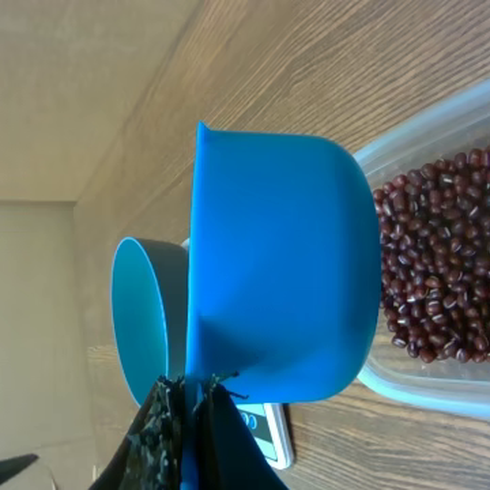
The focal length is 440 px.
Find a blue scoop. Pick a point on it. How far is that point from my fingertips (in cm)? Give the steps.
Where the fingertips would meet: at (199, 404), depth ≈ 9.5 cm
Blue scoop: at (283, 252), depth ≈ 9.9 cm
Ahead = object depth - fingertip depth = 9.9 - 9.5 = 0.4 cm
Right of the fingertips ≈ 1.9 cm
Down from the fingertips ≈ -3.3 cm
Total distance = √(ahead² + right² + down²) = √(0.4² + 1.9² + (-3.3)²) = 3.8 cm
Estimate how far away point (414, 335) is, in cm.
21.4
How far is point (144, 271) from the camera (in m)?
0.488
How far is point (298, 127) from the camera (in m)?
0.349
